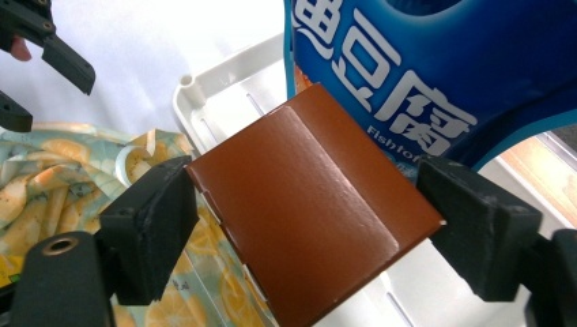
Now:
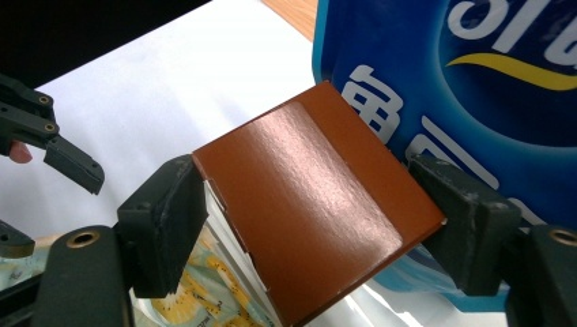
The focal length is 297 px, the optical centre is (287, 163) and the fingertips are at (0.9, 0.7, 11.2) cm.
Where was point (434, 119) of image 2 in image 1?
[363, 10]
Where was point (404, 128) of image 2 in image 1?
[343, 24]
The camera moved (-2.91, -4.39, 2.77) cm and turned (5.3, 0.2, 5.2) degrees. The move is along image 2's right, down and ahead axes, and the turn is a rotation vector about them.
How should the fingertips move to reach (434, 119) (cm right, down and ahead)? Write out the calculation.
Match in image 1: (363, 10)
Lens distortion: small
Corrected for the turn = (363, 10) rotated by (-5.3, -0.2, -5.2) degrees = (346, 38)
Disparity in x = 346 - 434 = -88 px
Pixels from centre = 346 - 287 = 59 px
Depth = (focal length * move right - pixels from centre * move ahead) / disparity = (297 * (-2.91) - 59 * 2.77) / (-88) = (-864.27 - 163.43) / (-88) = -1027.7 / (-88) = 11.7 cm
Right of the camera = (x - centre x) * depth / focal length = (434 - 287) * 11.7 / 297 = 5.8 cm
Down from the camera = (y - centre y) * depth / focal length = (119 - 163) * 11.7 / 297 = -1.7 cm
Offset = (right, down, depth) - fingertips = (5.8, -1.7, 11.7) - (0.9, 0.7, 11.2) = (4.9, -2.4, 0.5) cm
Would closing now pinch that exact spot? no
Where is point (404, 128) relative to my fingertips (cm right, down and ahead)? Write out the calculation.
Match in image 1: (343, 24)
Lens distortion: small
Corrected for the turn = (343, 24) rotated by (-5.3, -0.2, -5.2) degrees = (329, 52)
Disparity in y = 52 - 128 = -76 px
Pixels from centre = 52 - 163 = -111 px
Depth = (focal length * move down - pixels from centre * move ahead) / disparity = (297 * (-4.39) - (-111) * 2.77) / (-76) = (-1303.83 - (-307.47)) / (-76) = -996.36 / (-76) = 13.1 cm
Right of the camera = (x - centre x) * depth / focal length = (404 - 287) * 13.1 / 297 = 5.2 cm
Down from the camera = (y - centre y) * depth / focal length = (128 - 163) * 13.1 / 297 = -1.5 cm
Offset = (right, down, depth) - fingertips = (5.2, -1.5, 13.1) - (0.9, 0.7, 11.2) = (4.3, -2.2, 1.9) cm
Would closing now pinch that exact spot? no
